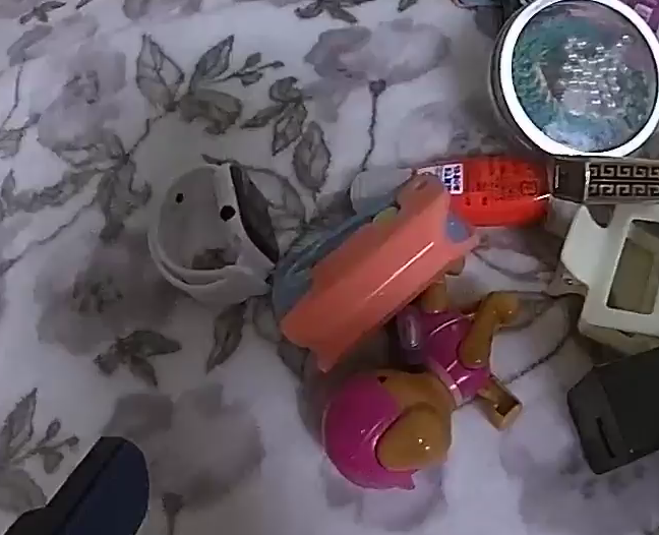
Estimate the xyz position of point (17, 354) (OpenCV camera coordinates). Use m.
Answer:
(-0.141, 0.038, 0.255)

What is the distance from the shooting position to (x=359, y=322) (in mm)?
194

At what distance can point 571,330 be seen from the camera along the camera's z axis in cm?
21.2

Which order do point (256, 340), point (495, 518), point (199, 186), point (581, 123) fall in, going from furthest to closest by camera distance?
1. point (199, 186)
2. point (256, 340)
3. point (581, 123)
4. point (495, 518)

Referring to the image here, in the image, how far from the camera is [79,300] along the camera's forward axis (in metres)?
0.26

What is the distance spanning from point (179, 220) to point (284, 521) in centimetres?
13.1

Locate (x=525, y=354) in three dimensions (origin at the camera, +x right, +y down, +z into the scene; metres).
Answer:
(0.069, 0.031, 0.212)

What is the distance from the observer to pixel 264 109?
0.930 ft

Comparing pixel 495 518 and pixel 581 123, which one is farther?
pixel 581 123

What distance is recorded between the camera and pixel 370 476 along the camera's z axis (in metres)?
0.18

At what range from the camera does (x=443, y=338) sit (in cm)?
19.7

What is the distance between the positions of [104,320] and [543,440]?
0.18m

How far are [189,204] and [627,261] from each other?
17.8 cm

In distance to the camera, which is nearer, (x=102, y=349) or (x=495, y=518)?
(x=495, y=518)

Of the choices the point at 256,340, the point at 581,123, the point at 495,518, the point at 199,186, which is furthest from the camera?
the point at 199,186

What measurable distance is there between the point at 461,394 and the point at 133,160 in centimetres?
18.8

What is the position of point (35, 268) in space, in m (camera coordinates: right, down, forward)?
(-0.140, 0.000, 0.273)

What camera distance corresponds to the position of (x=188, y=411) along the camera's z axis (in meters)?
0.23

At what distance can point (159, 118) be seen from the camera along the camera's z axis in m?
0.29

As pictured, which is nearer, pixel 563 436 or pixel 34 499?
pixel 563 436

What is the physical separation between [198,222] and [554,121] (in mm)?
151

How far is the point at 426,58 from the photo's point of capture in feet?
0.91

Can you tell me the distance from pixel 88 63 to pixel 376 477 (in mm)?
263
